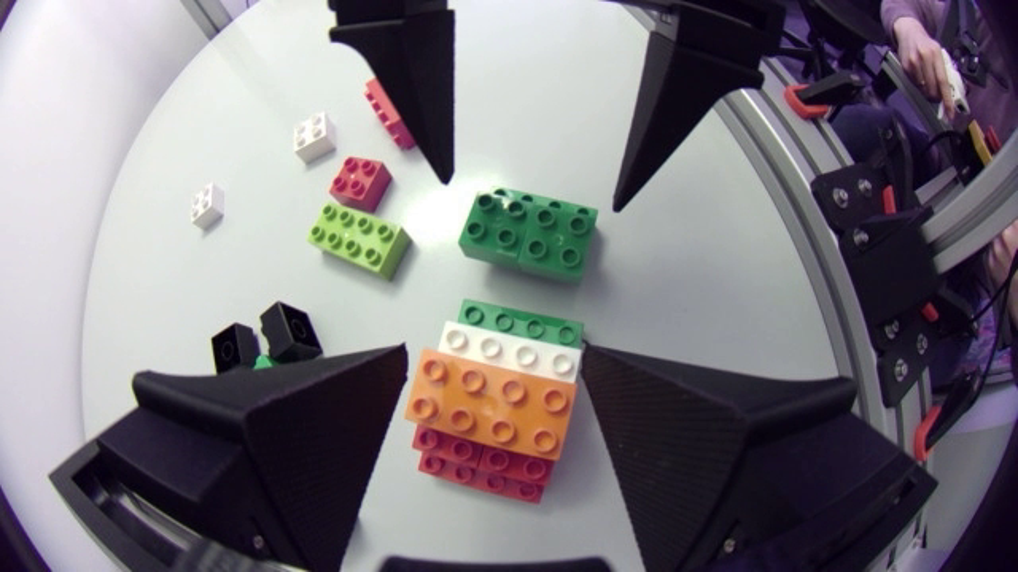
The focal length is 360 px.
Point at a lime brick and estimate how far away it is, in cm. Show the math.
Location: (358, 237)
Edge pixels: (348, 261), (370, 213)
Span in pixels = sqrt((370 - 348)^2 + (261 - 213)^2) = 53 px
True span: about 3.2 cm
Distance = focal length * true span / span in pixels = 360 * 3.2 / 53 = 21.7 cm
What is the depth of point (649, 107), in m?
0.10
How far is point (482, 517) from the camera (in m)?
0.16
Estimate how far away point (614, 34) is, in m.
0.28
